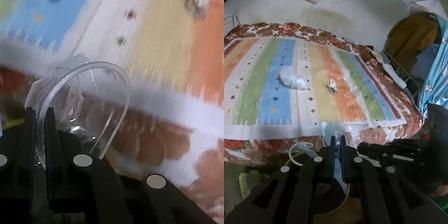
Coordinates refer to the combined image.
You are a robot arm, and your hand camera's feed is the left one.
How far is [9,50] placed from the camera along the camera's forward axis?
34.2 cm

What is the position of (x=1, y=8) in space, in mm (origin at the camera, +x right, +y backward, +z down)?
(-199, -374, -189)

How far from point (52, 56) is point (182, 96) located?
197 mm

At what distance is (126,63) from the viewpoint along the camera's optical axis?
0.337 metres

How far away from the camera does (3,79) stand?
0.352 m

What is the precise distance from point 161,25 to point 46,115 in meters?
0.308

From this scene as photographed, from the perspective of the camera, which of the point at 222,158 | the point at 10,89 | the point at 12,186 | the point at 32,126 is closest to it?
the point at 12,186

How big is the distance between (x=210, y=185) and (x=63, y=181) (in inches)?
12.39

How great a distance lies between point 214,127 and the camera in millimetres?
306

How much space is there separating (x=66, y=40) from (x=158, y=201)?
1.050 ft

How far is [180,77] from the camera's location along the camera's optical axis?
0.329m

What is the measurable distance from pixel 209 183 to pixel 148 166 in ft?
0.328

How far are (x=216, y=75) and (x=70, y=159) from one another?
308 millimetres

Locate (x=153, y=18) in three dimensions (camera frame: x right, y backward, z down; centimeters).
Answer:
(7.4, -37.2, -14.8)

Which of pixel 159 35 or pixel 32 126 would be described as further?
pixel 159 35

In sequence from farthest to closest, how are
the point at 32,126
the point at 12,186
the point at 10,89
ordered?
1. the point at 10,89
2. the point at 32,126
3. the point at 12,186

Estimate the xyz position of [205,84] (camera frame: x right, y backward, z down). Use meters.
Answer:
(0.137, -0.326, -0.032)

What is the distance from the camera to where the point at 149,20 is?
0.371 m

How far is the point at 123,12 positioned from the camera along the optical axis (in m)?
0.377

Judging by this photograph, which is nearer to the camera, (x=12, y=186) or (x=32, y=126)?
(x=12, y=186)

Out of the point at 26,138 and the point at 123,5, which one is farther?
the point at 123,5

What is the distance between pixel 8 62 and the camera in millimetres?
338

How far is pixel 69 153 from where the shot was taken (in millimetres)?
92
